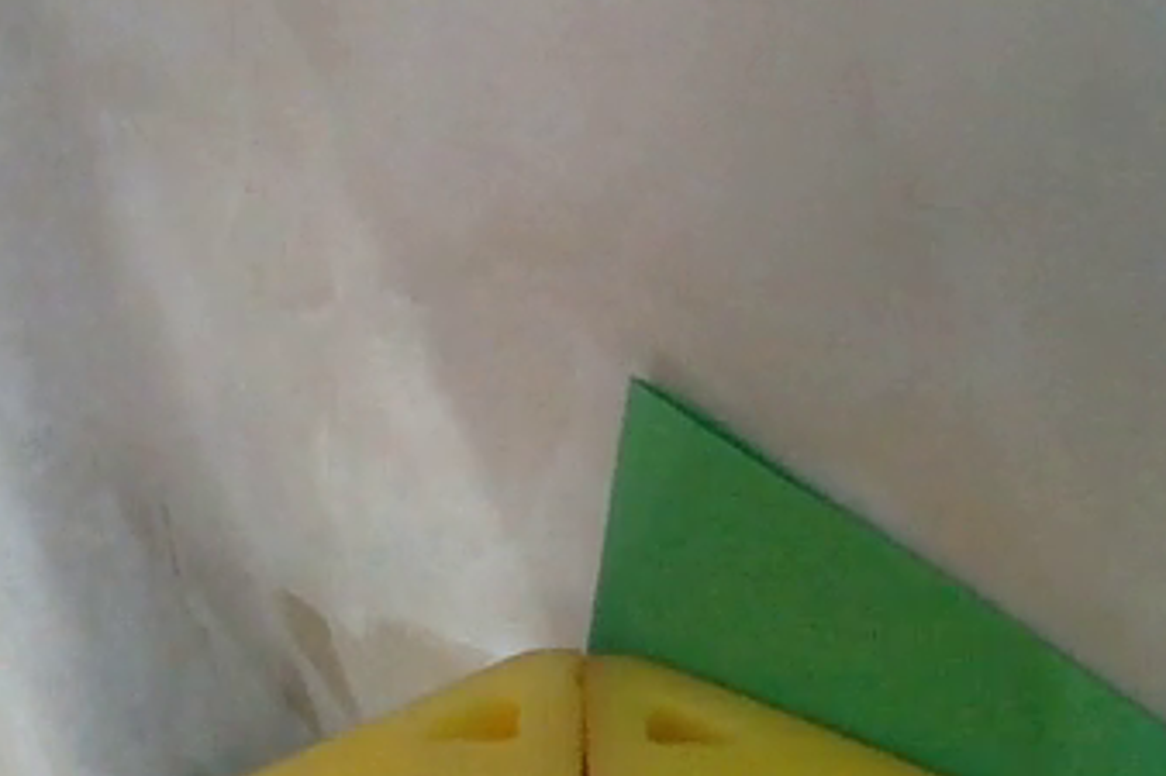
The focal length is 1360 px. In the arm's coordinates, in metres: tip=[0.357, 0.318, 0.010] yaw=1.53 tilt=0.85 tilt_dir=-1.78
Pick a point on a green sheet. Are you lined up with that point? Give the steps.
Green sheet: at (739, 581)
Going straight down, the gripper lands at: (613, 710)
Offset right in the image ≈ 0.012 m
Offset up in the image ≈ 0.018 m
Image right, in the arm's axes = (cos(yaw), sin(yaw)) = (cos(1.53), sin(1.53)) = (0.041, 0.999)
Image up, in the arm's axes = (-sin(yaw), cos(yaw)) = (-0.999, 0.041)
Move = offset right × image right + offset up × image up = 0.012 × (0.041, 0.999) + 0.018 × (-0.999, 0.041) = (-0.017, 0.013) m
New position = tip + move = (0.357, 0.318) + (-0.017, 0.013) = (0.340, 0.331) m
Distance to move = √((-0.017)² + 0.013²) = 0.021 m
Lined up (within 0.02 m)? 0.021 ≥ 0.02, so no
